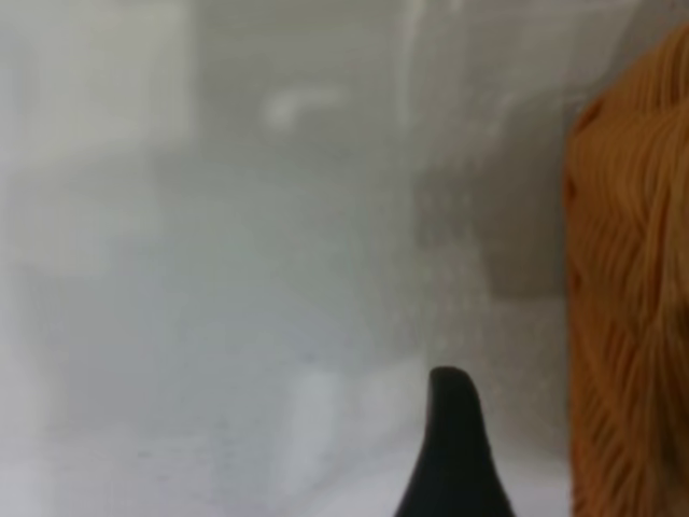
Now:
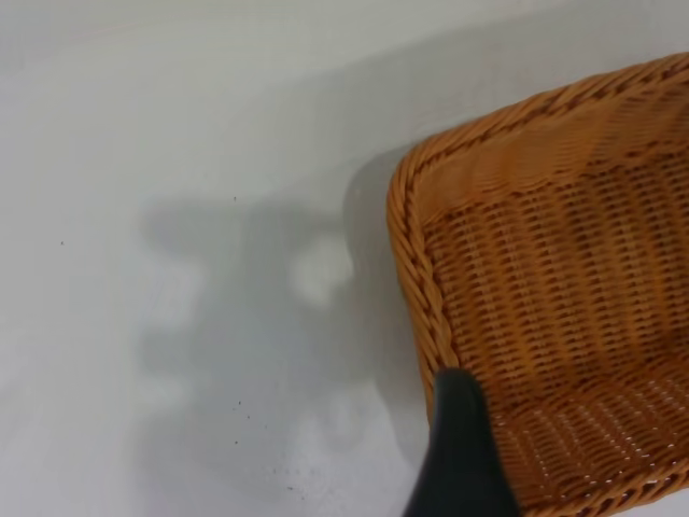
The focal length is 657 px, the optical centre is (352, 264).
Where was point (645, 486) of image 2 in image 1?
out of view
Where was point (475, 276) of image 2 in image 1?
out of view
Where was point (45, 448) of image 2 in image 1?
out of view
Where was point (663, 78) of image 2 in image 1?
out of view
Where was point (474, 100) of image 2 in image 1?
out of view
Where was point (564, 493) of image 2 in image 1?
out of view
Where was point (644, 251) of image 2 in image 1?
out of view
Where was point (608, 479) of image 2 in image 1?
out of view
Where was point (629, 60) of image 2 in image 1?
out of view
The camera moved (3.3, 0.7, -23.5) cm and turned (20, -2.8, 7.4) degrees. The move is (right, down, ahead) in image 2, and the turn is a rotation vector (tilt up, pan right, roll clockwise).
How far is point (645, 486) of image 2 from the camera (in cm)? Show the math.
Match in image 1: out of view, so can't triangulate
Depth by eye ≈ 30.3 cm
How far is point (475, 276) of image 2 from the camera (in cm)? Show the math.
Match in image 1: out of view, so can't triangulate
Depth by eye ≈ 35.3 cm
